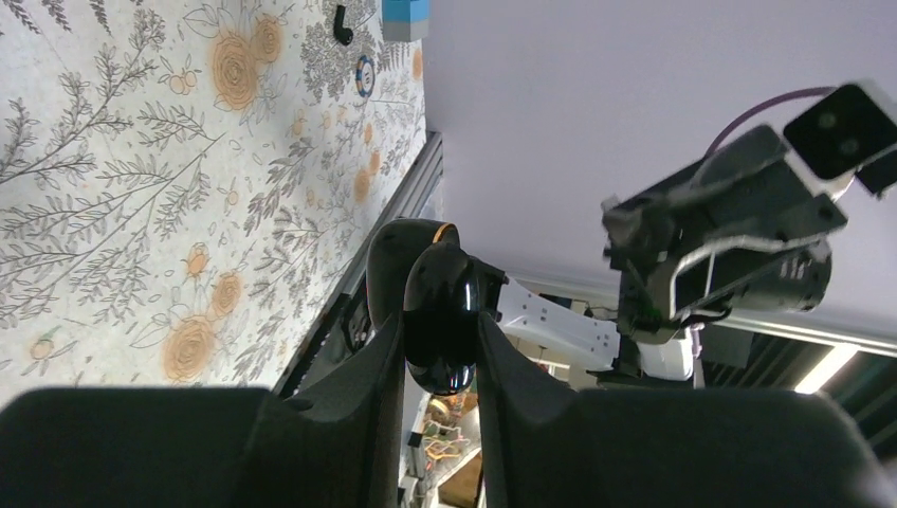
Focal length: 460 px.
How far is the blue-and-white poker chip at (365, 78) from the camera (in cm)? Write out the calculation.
Real span ≈ 3.8 cm
Edge pixels: (365, 56), (365, 96)
Apparent span = 96 - 56 = 40 px
Depth = focal length × real span / apparent span = 460 × 3.8 / 40 = 43.7 cm
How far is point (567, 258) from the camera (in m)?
0.889
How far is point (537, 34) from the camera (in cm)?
63.5
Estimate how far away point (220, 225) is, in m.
0.287
